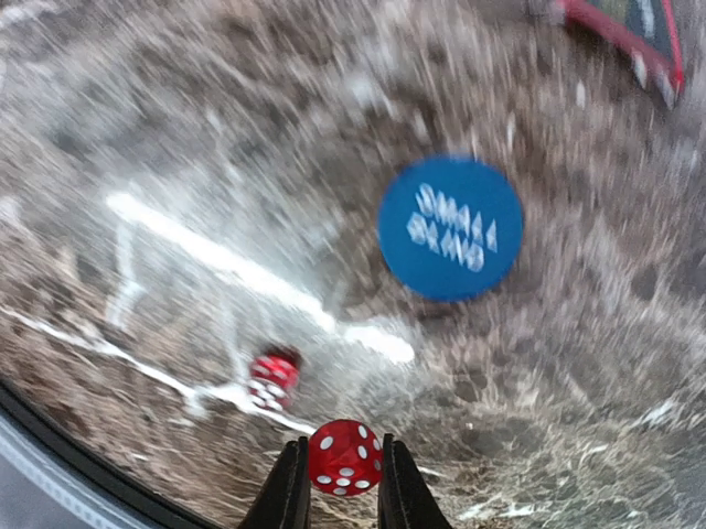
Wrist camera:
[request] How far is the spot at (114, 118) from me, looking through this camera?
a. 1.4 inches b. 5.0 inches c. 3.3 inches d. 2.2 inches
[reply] b
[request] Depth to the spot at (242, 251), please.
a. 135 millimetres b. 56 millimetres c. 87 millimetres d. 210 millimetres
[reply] a
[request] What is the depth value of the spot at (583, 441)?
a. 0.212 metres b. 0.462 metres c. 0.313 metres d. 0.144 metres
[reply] d
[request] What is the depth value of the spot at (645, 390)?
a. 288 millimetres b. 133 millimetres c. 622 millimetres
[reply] b
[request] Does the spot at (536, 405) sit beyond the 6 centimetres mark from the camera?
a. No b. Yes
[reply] b
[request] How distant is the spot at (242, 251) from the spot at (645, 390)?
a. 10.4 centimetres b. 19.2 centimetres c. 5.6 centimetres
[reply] b
